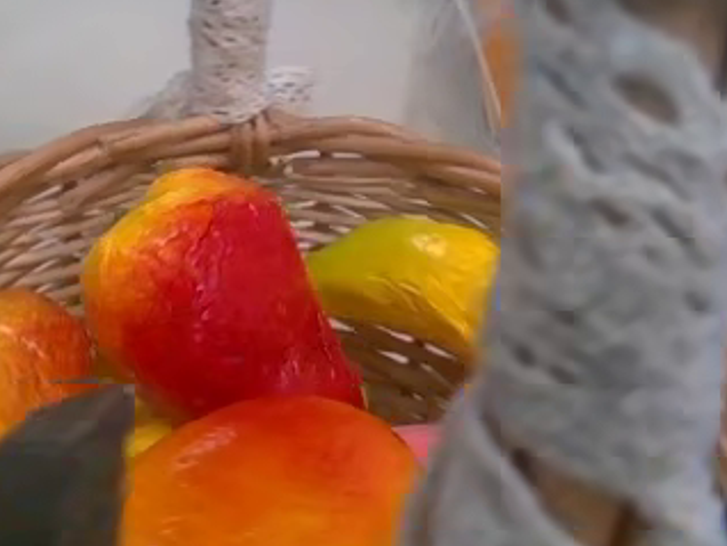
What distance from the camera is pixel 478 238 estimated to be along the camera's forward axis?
0.233 metres

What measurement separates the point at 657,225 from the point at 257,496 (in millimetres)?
103

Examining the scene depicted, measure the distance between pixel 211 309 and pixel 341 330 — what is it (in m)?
0.067

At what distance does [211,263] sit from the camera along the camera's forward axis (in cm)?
18.5

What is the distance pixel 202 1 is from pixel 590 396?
0.177 meters

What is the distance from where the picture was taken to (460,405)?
0.067 metres

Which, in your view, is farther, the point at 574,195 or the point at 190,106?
the point at 190,106

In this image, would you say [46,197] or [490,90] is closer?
[46,197]

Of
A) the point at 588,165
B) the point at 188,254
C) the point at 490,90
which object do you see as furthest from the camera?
the point at 490,90

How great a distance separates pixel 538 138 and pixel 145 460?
11.6 centimetres

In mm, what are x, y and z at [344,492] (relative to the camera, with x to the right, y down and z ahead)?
(-3, 37, 151)

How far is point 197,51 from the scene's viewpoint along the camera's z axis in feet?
0.728

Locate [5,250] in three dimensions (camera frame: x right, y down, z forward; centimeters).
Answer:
(-8.3, -0.6, 20.4)

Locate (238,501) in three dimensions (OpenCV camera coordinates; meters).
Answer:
(-0.020, 0.037, 0.144)

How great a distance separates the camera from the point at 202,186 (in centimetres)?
19.6

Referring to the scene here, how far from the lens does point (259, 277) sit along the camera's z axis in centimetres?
19.1

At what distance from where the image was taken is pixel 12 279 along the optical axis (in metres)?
0.205

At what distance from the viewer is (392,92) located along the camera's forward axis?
18.46 inches

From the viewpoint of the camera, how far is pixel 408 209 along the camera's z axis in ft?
0.819

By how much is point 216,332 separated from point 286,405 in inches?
0.90

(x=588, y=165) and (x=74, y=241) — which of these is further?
(x=74, y=241)

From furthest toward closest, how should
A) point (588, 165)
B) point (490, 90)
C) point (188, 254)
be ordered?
point (490, 90), point (188, 254), point (588, 165)
